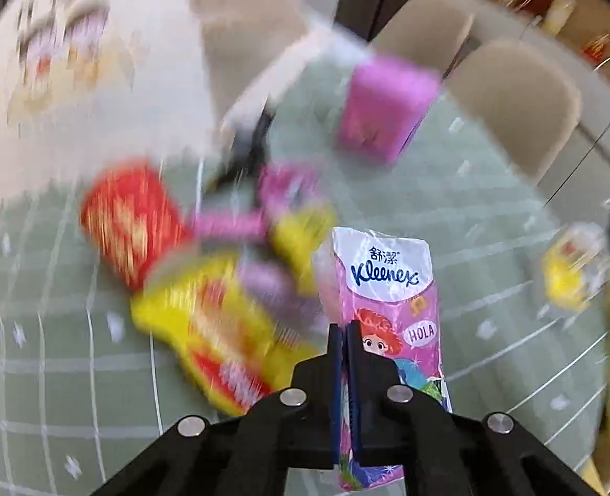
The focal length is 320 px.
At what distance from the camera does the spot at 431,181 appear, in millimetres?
About 328 mm
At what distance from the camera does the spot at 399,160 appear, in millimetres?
About 341 mm
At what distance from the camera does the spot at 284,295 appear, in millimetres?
About 219 mm
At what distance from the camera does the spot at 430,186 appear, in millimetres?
About 323 mm
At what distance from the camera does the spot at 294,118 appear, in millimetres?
About 358 mm
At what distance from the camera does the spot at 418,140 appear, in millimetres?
About 371 mm
